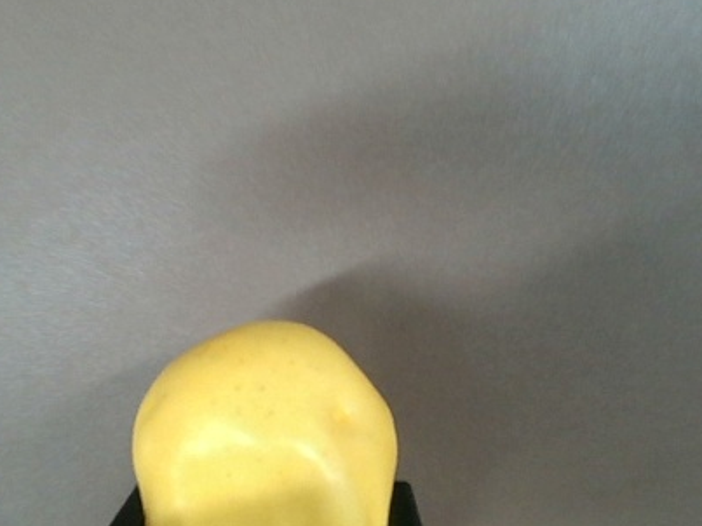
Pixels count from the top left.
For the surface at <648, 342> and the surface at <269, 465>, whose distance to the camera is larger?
The surface at <648, 342>.

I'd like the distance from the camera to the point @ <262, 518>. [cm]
~12.3 cm.

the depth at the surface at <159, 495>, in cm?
~12.6 cm.

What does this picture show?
A smooth, shiny, rounded yellow object is at the bottom of the view, with dark pieces at its sides and a plain grey surface behind it.

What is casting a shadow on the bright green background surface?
The background is grey, not green.

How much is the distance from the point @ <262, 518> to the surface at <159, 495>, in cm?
~2.1 cm.

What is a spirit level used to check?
It is used to check whether a surface is perfectly horizontal or vertical.

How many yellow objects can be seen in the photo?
There is one yellow object.

